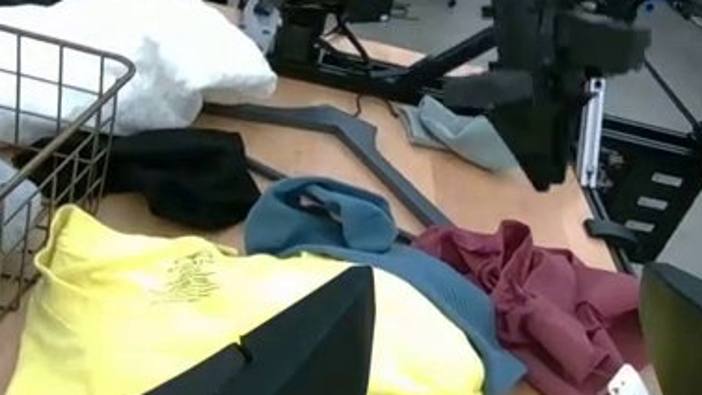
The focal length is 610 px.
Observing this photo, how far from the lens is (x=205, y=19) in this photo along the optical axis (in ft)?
1.98

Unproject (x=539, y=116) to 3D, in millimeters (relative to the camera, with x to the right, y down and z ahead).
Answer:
(137, -59, 422)

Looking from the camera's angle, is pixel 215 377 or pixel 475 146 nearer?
pixel 215 377

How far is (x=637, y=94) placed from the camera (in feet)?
11.51

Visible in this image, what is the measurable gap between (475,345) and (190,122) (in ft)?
1.13

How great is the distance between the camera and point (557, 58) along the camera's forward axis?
0.41 metres

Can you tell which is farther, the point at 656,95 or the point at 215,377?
the point at 656,95

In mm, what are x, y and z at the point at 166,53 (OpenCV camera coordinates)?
(-157, -126, 550)

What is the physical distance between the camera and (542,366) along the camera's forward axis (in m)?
0.43

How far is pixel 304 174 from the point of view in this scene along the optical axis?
0.60m

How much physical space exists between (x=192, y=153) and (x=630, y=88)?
3622mm

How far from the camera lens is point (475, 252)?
1.578 feet

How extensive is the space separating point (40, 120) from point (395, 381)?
33.3 cm

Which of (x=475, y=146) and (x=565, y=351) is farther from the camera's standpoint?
(x=475, y=146)

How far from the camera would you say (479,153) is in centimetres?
67.5

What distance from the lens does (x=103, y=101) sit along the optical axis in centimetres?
41.6

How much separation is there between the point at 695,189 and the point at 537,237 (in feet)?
1.25
